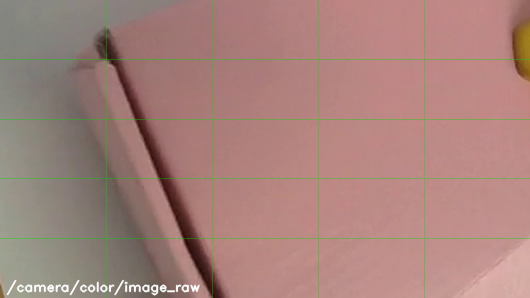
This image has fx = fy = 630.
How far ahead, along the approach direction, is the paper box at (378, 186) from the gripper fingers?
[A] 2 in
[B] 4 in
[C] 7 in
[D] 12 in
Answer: A
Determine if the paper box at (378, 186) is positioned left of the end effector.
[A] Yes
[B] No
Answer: B
